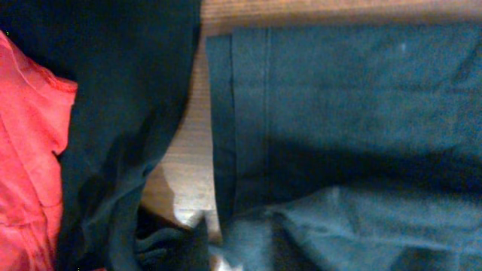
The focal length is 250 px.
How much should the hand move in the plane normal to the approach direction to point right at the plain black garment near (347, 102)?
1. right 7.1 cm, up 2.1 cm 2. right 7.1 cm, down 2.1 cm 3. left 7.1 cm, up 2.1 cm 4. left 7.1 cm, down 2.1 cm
1
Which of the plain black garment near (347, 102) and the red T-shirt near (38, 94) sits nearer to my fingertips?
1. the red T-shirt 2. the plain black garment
2
